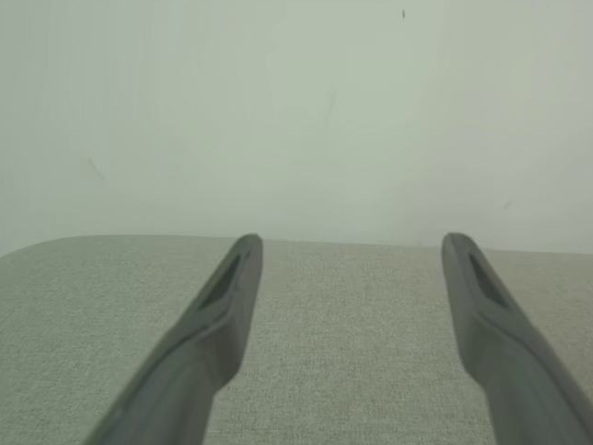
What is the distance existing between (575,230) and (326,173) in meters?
0.374

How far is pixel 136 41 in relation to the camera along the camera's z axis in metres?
0.564

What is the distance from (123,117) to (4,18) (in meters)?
0.179

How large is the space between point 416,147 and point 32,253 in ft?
1.502

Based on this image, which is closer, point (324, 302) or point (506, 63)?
point (324, 302)

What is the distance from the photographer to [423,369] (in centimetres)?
28.9

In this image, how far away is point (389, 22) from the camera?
1.748 feet

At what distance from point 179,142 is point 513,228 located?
47.8 cm

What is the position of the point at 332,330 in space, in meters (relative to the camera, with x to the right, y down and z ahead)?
(0.026, 0.078, 0.327)

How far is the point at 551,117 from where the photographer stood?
55.9 centimetres

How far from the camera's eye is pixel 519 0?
0.511 m

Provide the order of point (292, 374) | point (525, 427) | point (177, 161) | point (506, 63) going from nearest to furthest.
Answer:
point (525, 427), point (292, 374), point (506, 63), point (177, 161)

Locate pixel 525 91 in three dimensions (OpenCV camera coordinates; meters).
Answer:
(0.296, -0.170, 0.549)

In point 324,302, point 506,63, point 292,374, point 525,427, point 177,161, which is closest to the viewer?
point 525,427

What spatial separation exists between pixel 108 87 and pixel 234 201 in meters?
0.213

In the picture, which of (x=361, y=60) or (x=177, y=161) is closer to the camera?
(x=361, y=60)

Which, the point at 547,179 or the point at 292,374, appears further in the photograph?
the point at 547,179

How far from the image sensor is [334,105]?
1.886 ft

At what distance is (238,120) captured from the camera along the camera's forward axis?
23.25 inches

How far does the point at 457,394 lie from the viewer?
270 millimetres

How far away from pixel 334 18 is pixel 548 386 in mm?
545

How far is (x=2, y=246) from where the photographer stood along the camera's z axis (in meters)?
0.684

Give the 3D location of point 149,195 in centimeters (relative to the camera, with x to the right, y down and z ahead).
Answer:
(-19.9, -3.7, 63.8)
